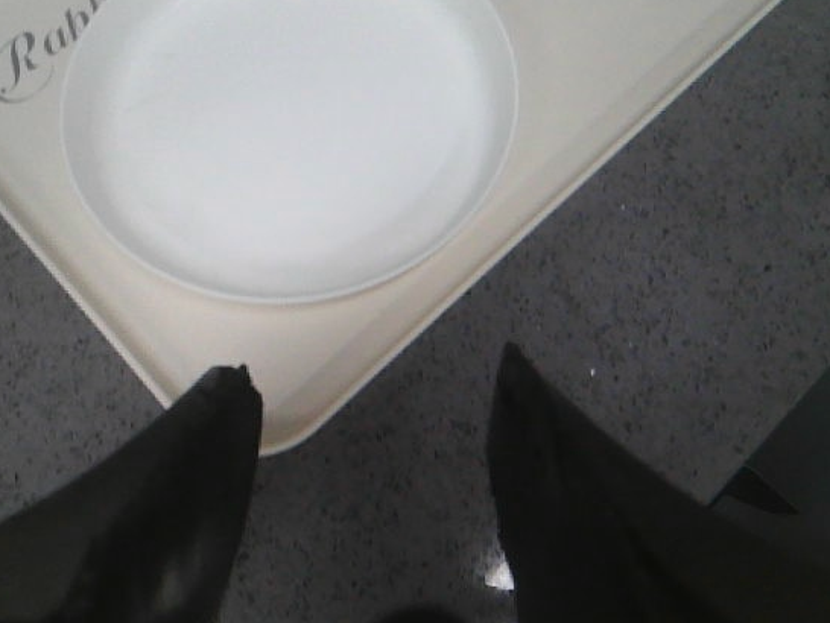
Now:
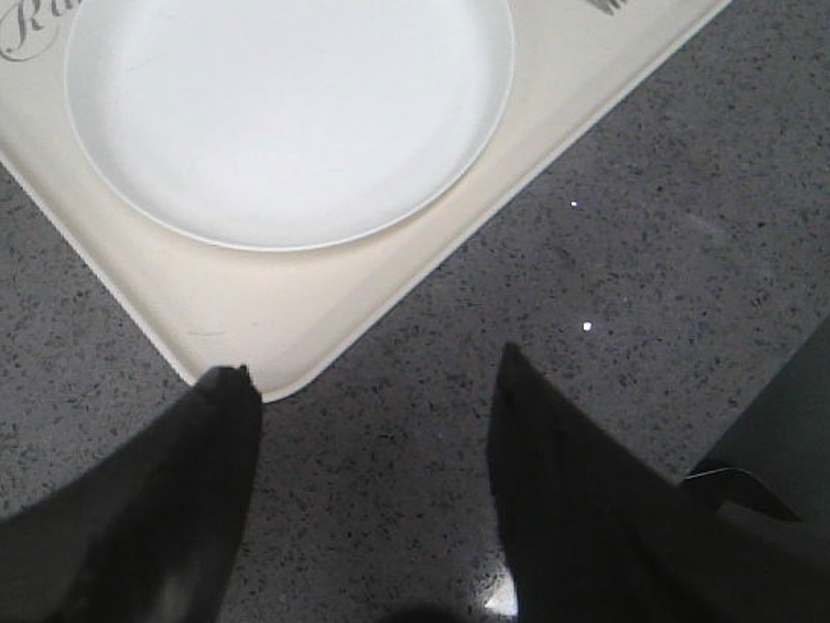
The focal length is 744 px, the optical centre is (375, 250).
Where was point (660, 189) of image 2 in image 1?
[666, 231]
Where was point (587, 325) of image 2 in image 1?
[592, 371]
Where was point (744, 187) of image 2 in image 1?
[750, 229]
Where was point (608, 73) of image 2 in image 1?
[612, 111]
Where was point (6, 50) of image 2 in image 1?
[0, 90]
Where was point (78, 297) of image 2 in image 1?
[78, 344]
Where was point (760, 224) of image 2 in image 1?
[767, 267]
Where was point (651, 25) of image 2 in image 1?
[655, 60]
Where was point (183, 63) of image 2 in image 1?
[182, 101]
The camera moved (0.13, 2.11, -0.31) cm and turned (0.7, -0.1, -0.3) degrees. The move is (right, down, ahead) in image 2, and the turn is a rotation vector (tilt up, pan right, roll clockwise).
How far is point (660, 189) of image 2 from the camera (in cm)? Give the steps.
Match in image 1: (666, 231)
Lens distortion: small
Corrected for the turn = (666, 231) rotated by (-0.7, 0.1, 0.3) degrees = (668, 242)
Disparity in y = 242 - 189 = 53 px
Pixels from centre = 242 - 250 = -8 px
Depth = (focal length * move down - pixels from centre * move ahead) / disparity = (744 * 2.11 - (-8) * (-0.31)) / 53 = (1569.84 - 2.48) / 53 = 1567.36 / 53 = 29.6 cm
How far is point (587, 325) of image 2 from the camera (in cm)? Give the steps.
Match in image 1: (592, 371)
Lens distortion: small
Corrected for the turn = (592, 371) rotated by (-0.7, 0.1, 0.3) degrees = (593, 382)
Disparity in y = 382 - 325 = 57 px
Pixels from centre = 382 - 250 = 132 px
Depth = (focal length * move down - pixels from centre * move ahead) / disparity = (744 * 2.11 - 132 * (-0.31)) / 57 = (1569.84 - (-40.92)) / 57 = 1610.76 / 57 = 28.3 cm
